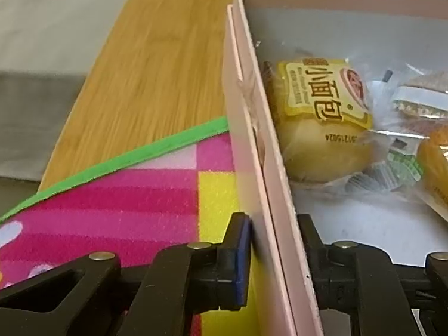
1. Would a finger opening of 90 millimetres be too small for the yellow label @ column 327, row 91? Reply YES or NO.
NO.
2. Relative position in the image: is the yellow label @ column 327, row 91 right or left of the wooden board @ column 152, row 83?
Right.
